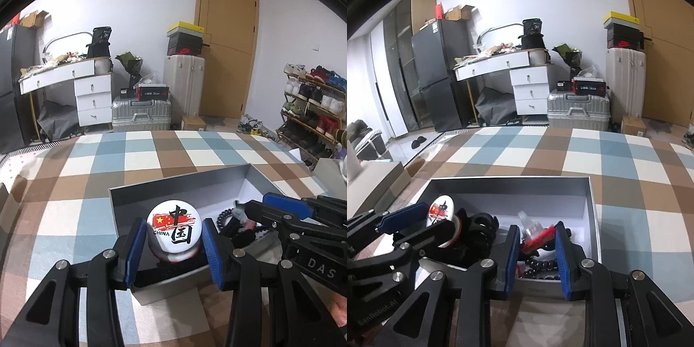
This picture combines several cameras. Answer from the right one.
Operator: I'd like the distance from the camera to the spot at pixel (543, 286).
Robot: 3.7 inches
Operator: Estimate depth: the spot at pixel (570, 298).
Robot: 2.3 inches
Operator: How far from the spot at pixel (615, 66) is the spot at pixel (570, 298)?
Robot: 56.7 inches
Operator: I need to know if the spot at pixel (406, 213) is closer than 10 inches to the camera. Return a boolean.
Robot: true
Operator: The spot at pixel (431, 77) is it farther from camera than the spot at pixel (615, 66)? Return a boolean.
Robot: true
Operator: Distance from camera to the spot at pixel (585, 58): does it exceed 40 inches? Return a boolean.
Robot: true
